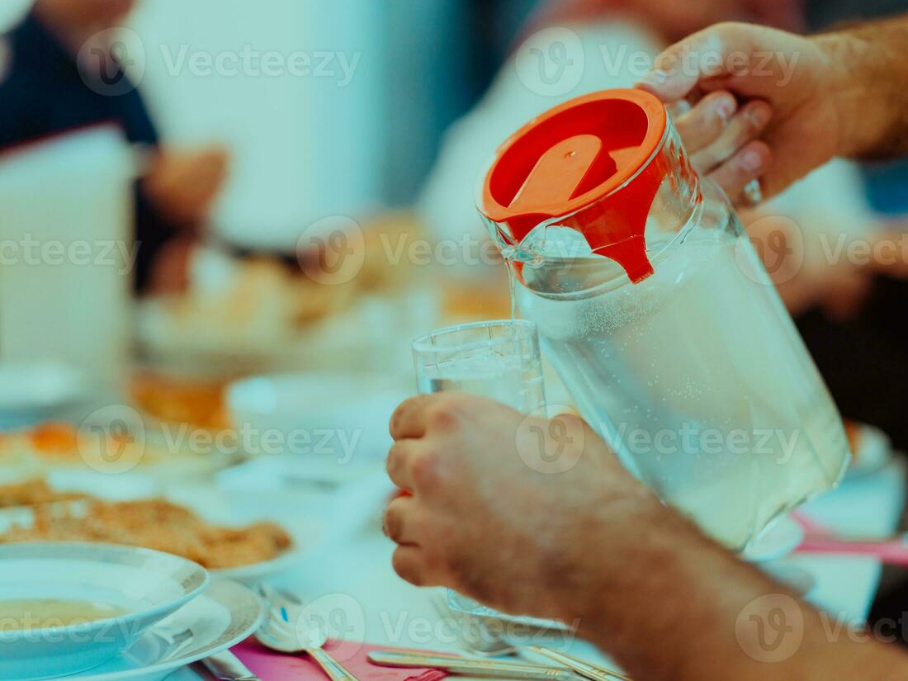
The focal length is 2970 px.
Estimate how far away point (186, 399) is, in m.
2.201
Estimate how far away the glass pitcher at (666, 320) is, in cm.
153.7
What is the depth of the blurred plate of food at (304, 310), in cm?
250.7
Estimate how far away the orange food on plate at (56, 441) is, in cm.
196.5
